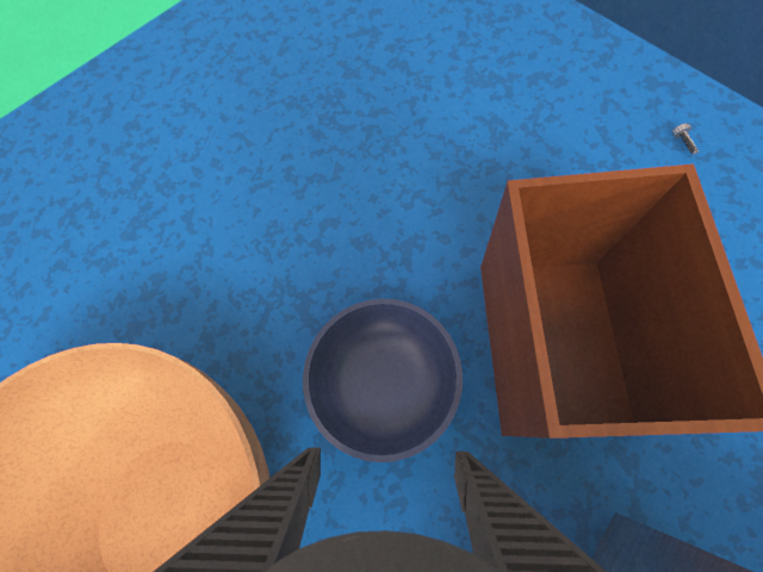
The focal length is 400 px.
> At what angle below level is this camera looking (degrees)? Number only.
69
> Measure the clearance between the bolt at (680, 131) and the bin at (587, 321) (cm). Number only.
9.0
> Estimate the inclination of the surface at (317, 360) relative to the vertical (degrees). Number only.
23
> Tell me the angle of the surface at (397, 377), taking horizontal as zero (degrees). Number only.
0
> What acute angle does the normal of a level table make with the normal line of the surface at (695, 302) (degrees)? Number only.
90
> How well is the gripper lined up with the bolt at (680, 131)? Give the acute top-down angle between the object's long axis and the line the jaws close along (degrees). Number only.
76
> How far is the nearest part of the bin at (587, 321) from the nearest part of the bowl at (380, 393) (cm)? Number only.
1.9
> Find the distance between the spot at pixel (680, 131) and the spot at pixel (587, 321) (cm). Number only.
13.8
